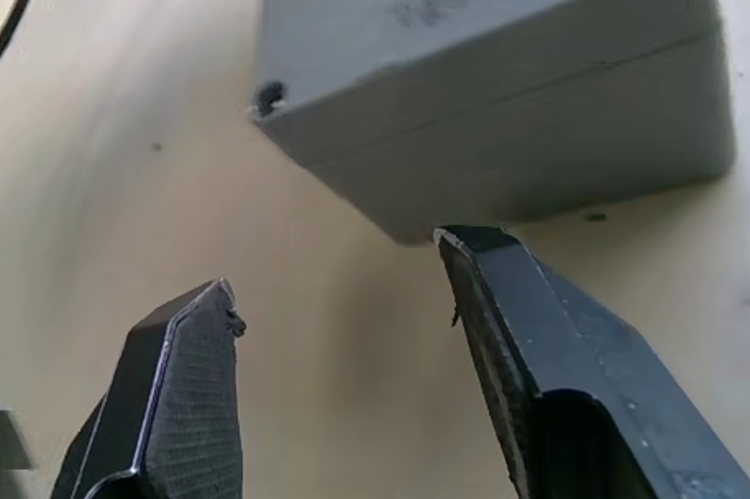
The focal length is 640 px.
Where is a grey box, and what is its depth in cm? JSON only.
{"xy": [493, 50], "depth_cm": 9.0}
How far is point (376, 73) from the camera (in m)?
0.097
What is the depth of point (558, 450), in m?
0.063
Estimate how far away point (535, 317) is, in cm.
6.9
